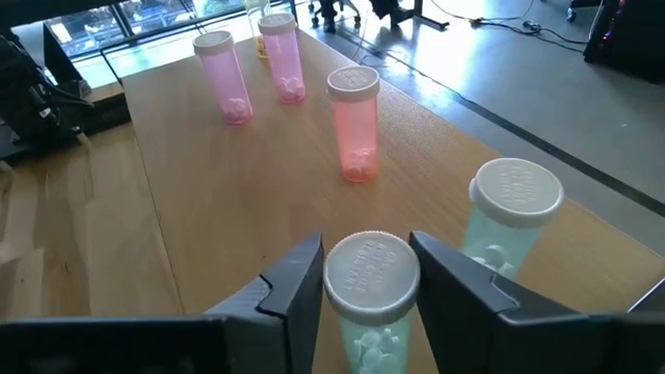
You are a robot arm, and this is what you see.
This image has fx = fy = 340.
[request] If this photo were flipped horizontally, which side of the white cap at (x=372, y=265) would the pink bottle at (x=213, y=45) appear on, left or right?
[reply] right
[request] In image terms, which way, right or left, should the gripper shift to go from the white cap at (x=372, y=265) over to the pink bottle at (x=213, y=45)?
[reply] left
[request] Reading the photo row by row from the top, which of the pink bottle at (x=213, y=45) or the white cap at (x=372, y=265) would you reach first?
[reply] the pink bottle
